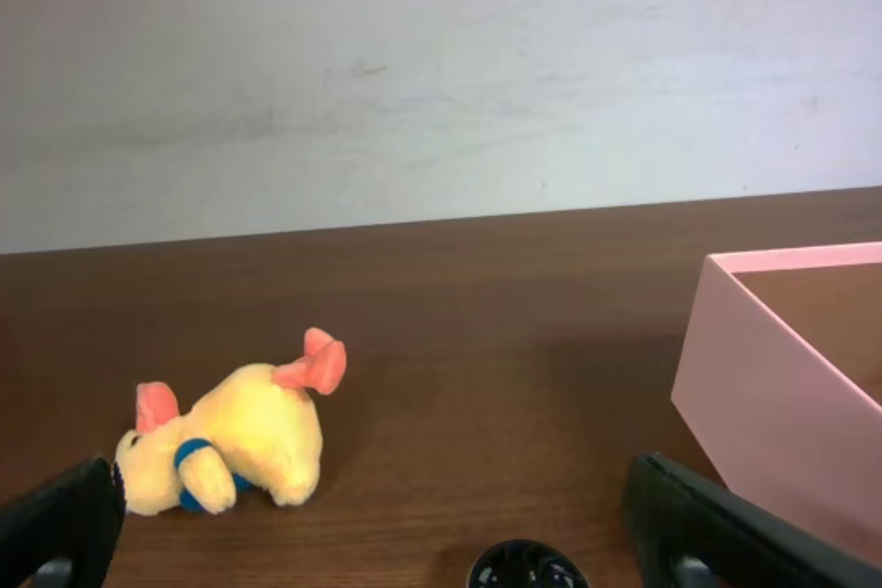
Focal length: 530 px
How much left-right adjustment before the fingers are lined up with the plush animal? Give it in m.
0.069 m to the left.

